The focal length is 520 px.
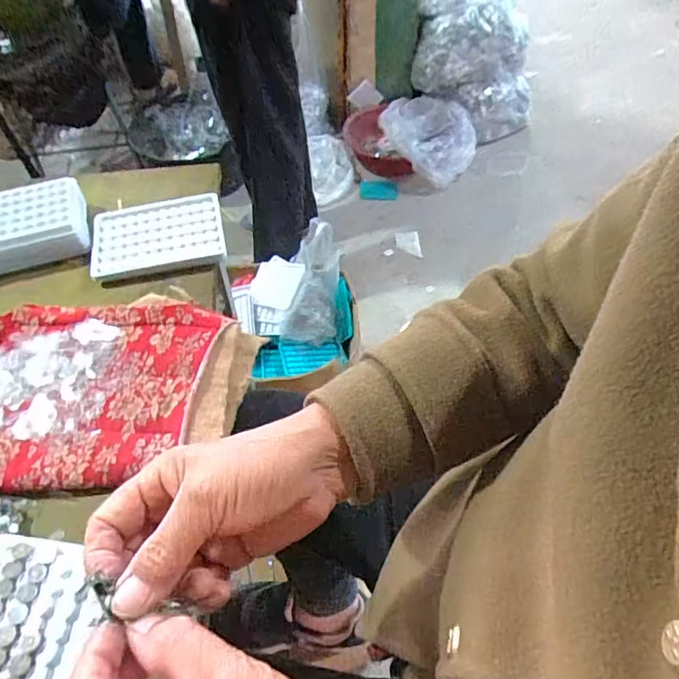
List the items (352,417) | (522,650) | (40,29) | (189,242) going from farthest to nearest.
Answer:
(40,29) → (189,242) → (352,417) → (522,650)

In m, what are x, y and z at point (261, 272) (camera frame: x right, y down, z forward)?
(-0.161, -0.139, 1.067)

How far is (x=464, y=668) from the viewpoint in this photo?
21.3 cm

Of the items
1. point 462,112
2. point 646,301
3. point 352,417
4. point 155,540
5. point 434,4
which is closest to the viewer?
point 646,301

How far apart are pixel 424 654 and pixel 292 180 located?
1173 millimetres

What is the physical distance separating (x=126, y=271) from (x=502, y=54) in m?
1.567

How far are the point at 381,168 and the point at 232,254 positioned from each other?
1.928 feet

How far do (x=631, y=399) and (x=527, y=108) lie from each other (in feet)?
6.294

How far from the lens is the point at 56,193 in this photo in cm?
53.4

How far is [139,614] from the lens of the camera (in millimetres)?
224

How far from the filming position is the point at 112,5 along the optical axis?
1400mm

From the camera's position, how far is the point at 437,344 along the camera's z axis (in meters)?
0.298

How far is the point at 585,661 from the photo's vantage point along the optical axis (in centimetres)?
18.2

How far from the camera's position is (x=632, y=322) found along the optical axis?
0.626 ft

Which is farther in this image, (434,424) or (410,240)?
(410,240)

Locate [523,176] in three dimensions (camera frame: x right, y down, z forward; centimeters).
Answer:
(62.7, -55.7, 177.4)

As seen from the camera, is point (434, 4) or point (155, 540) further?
point (434, 4)

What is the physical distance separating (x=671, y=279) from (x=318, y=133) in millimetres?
1781

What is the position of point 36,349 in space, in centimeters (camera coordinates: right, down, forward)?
(-25.1, 0.8, 42.9)

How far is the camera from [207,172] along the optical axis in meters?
0.593

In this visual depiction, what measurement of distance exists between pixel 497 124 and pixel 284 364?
130.4 cm

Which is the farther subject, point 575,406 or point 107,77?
point 107,77

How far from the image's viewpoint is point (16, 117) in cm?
153.8
